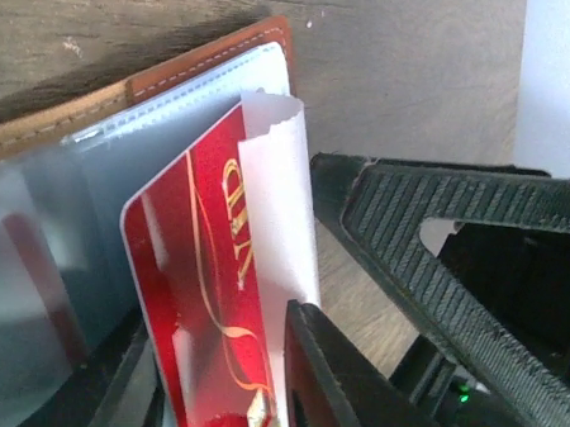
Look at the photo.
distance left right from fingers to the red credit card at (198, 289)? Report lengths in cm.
Left 0.5 cm.
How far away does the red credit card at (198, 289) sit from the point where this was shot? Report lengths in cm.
9.3 cm.
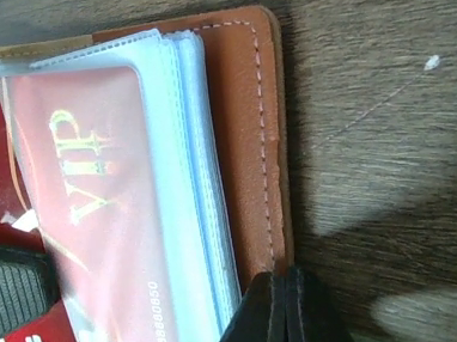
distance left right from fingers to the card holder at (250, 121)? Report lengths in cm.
Left 0.7 cm.
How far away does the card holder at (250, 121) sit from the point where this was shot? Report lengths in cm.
9.1 cm.
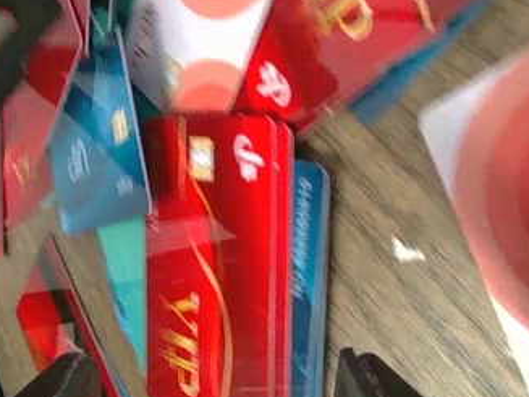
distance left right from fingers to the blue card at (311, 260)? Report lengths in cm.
Right 2.1 cm.
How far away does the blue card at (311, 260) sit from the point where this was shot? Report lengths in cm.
14.3 cm.
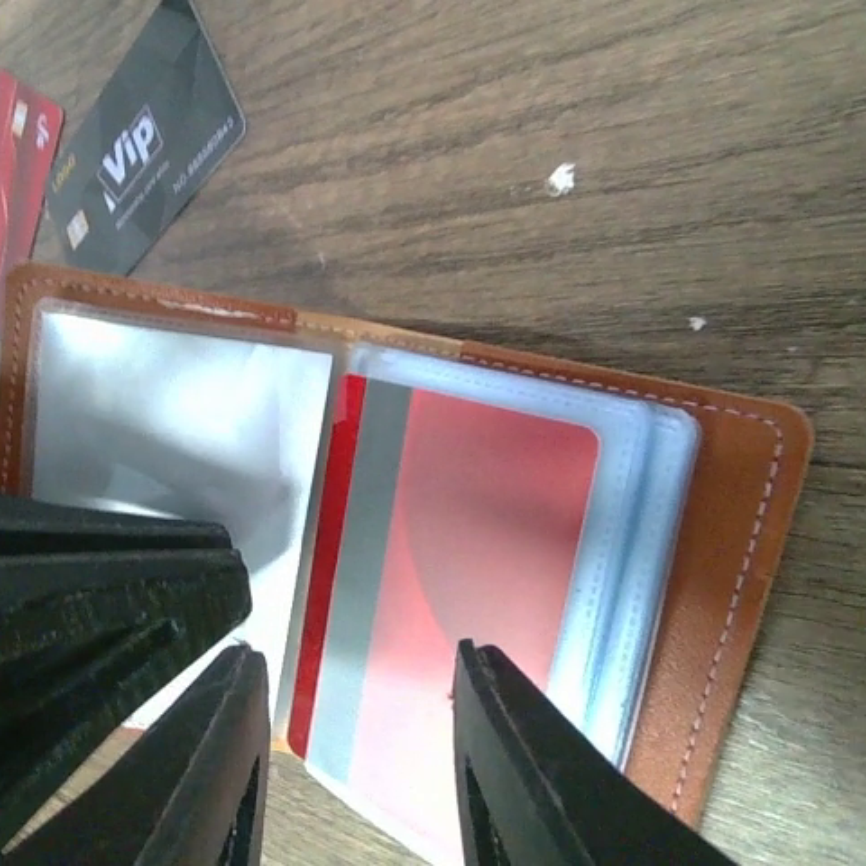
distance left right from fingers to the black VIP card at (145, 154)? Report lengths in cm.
Left 6.2 cm.
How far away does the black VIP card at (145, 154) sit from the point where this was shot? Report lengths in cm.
20.0 cm.
